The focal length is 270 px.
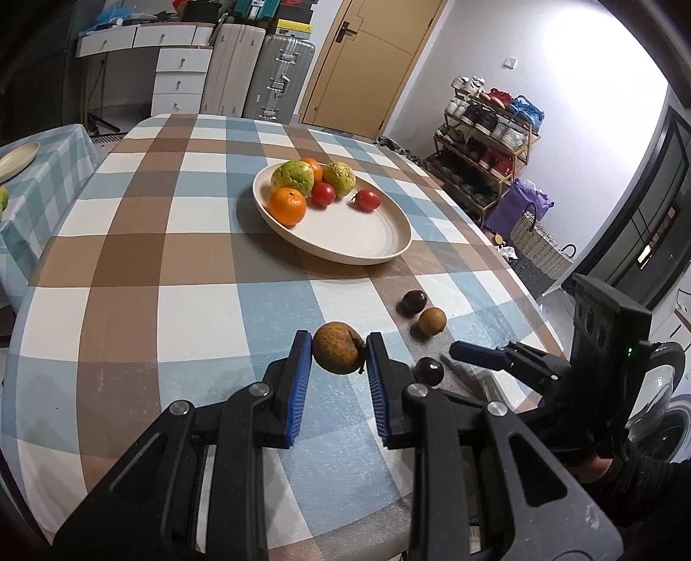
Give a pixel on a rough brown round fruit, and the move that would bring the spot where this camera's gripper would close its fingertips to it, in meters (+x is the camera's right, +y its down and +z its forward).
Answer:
(338, 348), offset (0.000, 0.001, -0.010)

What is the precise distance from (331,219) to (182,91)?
196.5cm

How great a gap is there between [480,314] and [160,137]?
0.643 meters

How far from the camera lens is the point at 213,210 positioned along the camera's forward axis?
29.5cm

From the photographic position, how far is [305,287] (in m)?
0.266

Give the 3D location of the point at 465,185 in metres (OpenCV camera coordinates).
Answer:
(1.001, -0.671, 1.855)

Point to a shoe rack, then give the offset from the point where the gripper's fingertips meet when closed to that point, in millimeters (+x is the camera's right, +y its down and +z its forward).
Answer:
(488, 143), offset (1213, -1070, 1594)

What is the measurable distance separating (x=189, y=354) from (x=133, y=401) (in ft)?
0.201

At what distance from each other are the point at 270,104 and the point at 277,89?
133 mm

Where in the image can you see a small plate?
[17,160]

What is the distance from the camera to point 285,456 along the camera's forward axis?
0.148 metres

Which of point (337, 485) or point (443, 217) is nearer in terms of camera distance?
point (337, 485)

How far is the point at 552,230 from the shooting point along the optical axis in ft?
4.971

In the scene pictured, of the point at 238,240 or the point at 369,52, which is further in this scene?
the point at 369,52

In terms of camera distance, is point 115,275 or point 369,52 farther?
point 369,52

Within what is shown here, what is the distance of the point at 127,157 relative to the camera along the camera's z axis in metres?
0.306

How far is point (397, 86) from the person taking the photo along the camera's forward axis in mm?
2641

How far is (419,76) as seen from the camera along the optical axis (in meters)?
2.535

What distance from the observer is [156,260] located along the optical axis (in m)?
0.215

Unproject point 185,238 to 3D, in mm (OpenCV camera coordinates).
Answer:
(-163, -34, 248)
